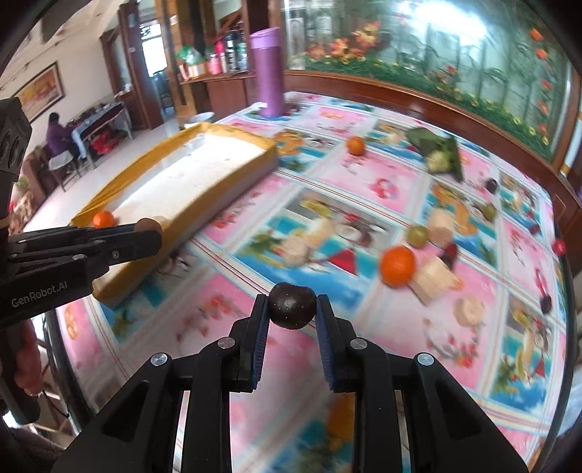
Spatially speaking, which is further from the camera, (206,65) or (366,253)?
(206,65)

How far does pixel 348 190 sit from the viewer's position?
266mm

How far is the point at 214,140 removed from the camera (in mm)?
350

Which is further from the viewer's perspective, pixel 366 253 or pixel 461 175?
pixel 461 175

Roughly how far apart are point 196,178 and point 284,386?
291mm

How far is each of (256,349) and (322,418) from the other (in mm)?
100

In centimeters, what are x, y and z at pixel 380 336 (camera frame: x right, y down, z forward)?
(7.2, 7.4, 15.6)

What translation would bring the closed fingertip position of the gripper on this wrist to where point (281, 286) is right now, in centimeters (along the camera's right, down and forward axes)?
(-0.5, -1.3, -0.9)

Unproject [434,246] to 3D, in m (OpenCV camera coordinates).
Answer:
(0.157, 0.003, 0.205)

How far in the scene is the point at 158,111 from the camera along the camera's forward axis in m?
2.788

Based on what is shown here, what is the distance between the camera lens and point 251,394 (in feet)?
0.435

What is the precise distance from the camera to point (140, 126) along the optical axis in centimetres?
284.1

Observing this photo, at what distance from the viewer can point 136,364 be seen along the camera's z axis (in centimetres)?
14.0

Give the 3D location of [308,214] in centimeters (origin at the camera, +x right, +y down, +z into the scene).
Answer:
(2.1, -3.1, 24.3)

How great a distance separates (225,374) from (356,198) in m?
0.238

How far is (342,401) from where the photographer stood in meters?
0.126

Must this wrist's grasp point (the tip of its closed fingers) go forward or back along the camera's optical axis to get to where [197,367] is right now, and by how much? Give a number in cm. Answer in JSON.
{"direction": "back", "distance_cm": 7.0}

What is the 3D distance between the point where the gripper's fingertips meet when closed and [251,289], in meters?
0.069

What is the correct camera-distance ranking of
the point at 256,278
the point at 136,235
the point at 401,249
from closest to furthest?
1. the point at 136,235
2. the point at 401,249
3. the point at 256,278

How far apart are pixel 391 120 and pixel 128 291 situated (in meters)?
0.541

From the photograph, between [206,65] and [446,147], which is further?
[206,65]

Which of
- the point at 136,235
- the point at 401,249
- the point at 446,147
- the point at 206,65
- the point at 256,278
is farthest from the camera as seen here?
the point at 206,65

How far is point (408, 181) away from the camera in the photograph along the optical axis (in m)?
0.278

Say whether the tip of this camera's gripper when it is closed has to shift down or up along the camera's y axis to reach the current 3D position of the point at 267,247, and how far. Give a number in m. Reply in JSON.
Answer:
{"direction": "up", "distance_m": 0.032}

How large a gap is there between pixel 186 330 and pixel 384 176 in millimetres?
301

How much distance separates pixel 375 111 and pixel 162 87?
4.540 m

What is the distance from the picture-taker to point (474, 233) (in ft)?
0.700
